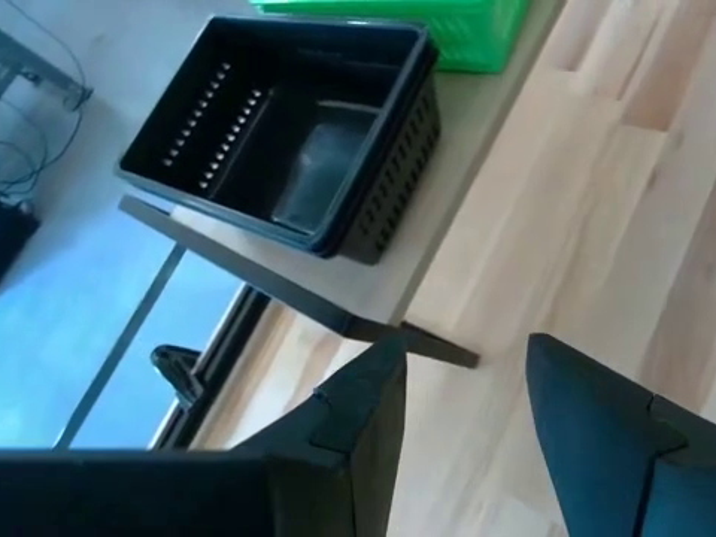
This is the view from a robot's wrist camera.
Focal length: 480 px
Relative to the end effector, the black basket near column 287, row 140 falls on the left.
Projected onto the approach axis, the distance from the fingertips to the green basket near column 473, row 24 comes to 0.164 m.
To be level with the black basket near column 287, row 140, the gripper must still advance 0.215 m.
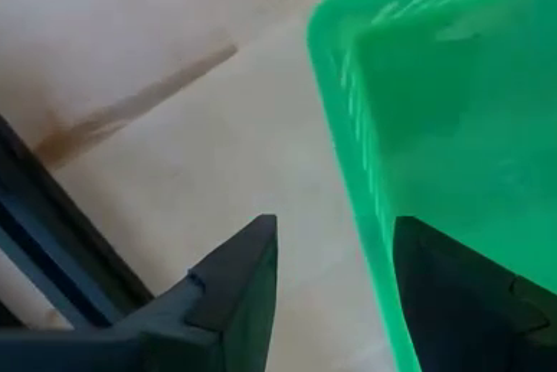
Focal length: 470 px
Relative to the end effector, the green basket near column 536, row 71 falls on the right.
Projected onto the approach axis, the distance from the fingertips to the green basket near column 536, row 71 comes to 0.069 m.
